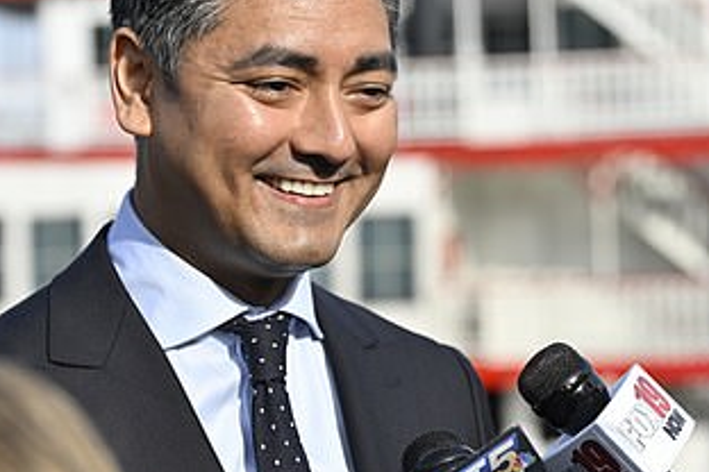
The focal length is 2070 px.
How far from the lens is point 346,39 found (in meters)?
3.04

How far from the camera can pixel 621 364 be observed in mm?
21205

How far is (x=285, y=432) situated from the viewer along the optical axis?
2.94 metres

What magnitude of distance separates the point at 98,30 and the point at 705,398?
8.48 m

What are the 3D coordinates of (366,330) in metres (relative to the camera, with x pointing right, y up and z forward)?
(0.02, -0.15, 3.24)

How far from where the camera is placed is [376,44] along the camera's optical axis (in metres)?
3.09

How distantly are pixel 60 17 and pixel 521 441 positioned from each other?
23.0 metres

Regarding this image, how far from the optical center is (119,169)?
23.3 meters

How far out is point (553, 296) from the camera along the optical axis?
22.4 metres

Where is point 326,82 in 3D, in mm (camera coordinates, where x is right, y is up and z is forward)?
(-41, 225, 3047)

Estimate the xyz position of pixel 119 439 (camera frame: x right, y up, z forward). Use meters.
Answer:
(-0.32, -0.28, 2.85)

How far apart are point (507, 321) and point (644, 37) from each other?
431 cm

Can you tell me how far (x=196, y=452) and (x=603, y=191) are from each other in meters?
20.4

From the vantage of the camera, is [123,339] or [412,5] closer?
[123,339]

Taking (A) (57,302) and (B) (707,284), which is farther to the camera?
(B) (707,284)

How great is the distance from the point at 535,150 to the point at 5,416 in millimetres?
21390

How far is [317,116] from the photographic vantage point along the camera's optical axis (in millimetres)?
3038

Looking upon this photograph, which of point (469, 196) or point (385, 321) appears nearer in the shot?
point (385, 321)

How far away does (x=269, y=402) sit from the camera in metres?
2.97

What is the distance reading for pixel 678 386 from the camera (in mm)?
21880

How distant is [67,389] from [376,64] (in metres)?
0.67
